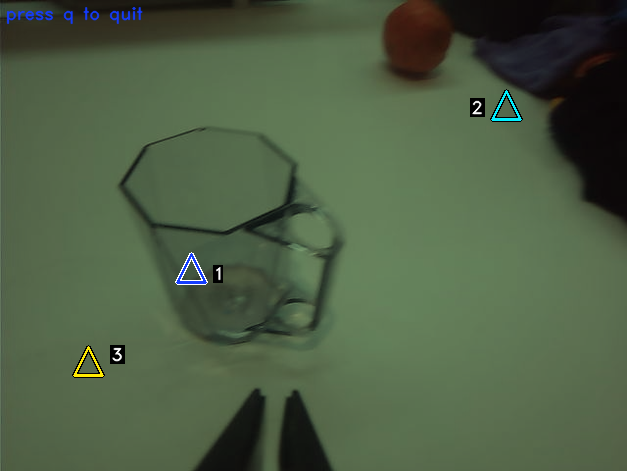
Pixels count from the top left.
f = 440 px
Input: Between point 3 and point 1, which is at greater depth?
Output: Point 3
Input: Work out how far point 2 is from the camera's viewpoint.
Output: ~48.4 centimeters
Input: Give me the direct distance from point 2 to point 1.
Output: ~41.0 centimeters
